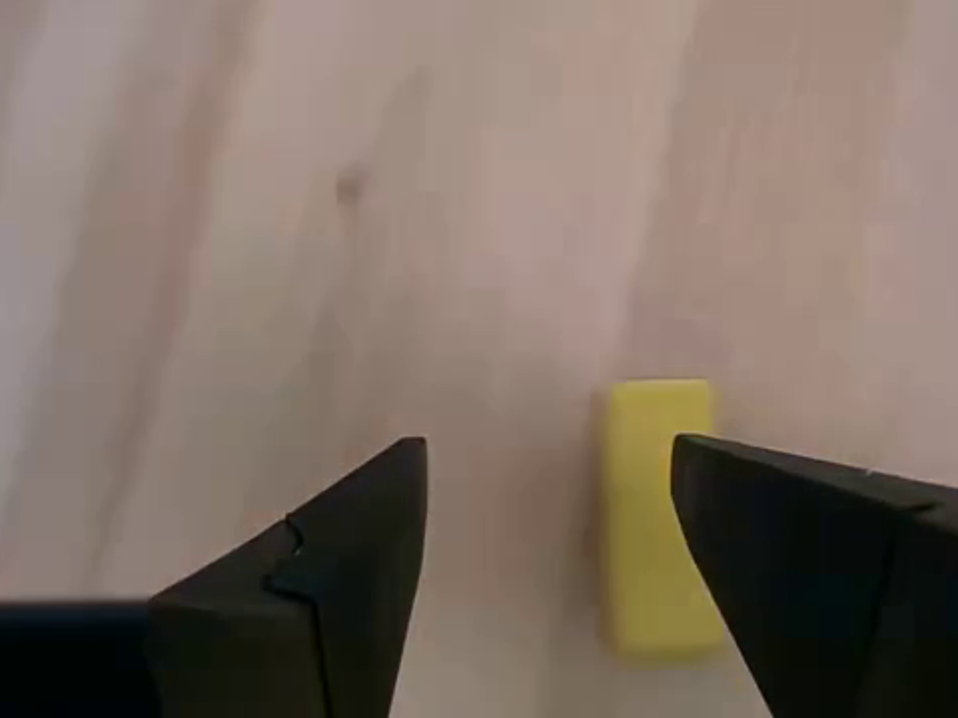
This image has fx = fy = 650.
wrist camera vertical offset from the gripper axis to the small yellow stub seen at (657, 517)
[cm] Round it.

down 2 centimetres

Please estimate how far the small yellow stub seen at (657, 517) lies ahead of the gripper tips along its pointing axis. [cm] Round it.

1 centimetre

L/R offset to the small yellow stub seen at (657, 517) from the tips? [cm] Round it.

right 2 centimetres

